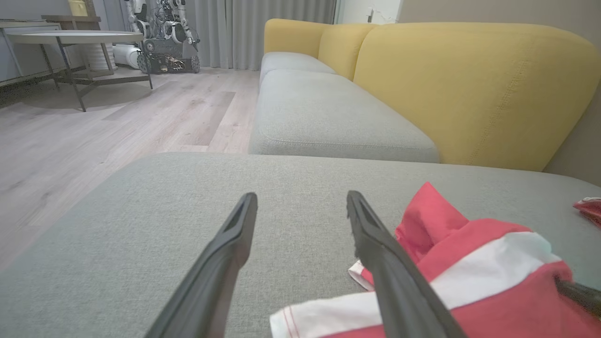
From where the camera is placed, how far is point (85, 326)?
0.17 meters

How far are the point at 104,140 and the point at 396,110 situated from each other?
4.921 feet

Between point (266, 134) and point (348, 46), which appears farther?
point (348, 46)

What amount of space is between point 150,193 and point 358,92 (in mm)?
989

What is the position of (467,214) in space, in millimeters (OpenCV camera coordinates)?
(241, 66, 321)

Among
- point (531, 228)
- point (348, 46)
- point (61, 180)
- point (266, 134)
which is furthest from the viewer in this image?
point (348, 46)

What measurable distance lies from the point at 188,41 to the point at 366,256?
3.56 metres

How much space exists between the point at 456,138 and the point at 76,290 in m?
0.86

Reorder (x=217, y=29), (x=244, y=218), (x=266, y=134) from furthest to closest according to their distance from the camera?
(x=217, y=29) > (x=266, y=134) > (x=244, y=218)

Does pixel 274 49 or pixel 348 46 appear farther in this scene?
pixel 274 49

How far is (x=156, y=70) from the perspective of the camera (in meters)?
2.72

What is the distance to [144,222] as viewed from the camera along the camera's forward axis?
27.1 centimetres

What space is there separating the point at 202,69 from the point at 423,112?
3.23 metres

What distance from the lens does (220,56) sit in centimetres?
341.8

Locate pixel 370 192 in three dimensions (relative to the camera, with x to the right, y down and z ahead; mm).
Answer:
(107, 37, 350)

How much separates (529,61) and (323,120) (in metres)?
0.52

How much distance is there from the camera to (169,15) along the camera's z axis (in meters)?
2.76

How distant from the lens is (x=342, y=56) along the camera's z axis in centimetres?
176.7

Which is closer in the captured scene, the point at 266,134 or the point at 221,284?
the point at 221,284

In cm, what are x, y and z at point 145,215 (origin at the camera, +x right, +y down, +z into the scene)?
(-19.4, 5.9, 28.2)

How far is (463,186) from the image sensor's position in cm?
39.4

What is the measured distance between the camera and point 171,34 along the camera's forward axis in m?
2.83

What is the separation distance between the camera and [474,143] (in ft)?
2.11
